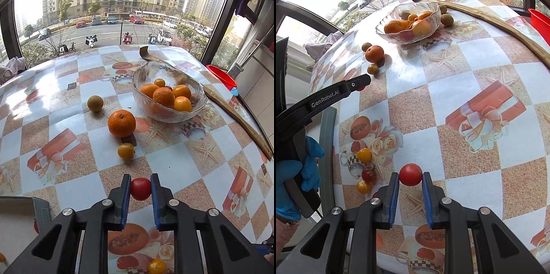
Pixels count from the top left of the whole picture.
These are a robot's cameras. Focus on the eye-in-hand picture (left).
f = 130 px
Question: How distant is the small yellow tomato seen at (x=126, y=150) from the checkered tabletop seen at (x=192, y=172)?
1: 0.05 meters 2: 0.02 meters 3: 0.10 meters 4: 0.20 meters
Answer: 3

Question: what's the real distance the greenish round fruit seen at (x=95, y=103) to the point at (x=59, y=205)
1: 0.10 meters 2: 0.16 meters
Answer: 2

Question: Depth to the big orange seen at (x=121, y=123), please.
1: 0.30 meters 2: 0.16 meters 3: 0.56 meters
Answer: 2

